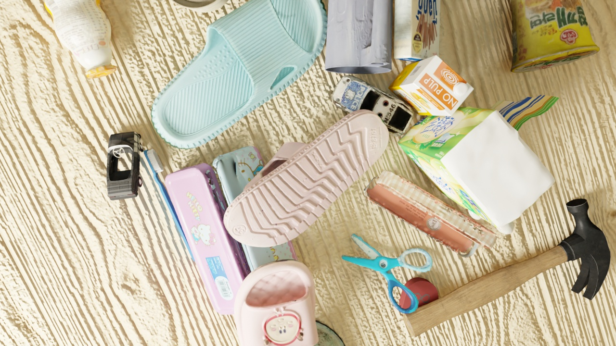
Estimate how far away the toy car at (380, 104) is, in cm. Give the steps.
Edge pixels: (335, 87), (411, 125)
True size: about 11.3 cm
Apparent size = sqrt((411 - 335)^2 + (125 - 87)^2) = 85 px
Focal length: about 440 px
Distance = focal length * true size / apparent size = 440 * 11.3 / 85 = 58.5 cm
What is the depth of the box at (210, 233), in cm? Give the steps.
Edge pixels: (181, 170), (232, 314)
True size: about 20.5 cm
Apparent size = sqrt((232 - 181)^2 + (314 - 170)^2) = 153 px
Distance = focal length * true size / apparent size = 440 * 20.5 / 153 = 59.0 cm
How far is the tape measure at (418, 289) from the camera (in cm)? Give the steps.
Edge pixels: (400, 295), (438, 295)
True size: about 5.6 cm
Apparent size = 438 - 400 = 38 px
Distance = focal length * true size / apparent size = 440 * 5.6 / 38 = 64.8 cm
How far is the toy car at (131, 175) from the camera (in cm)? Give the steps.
Edge pixels: (123, 132), (124, 198)
True size: about 8.6 cm
Apparent size = sqrt((124 - 123)^2 + (198 - 132)^2) = 66 px
Distance = focal length * true size / apparent size = 440 * 8.6 / 66 = 57.3 cm
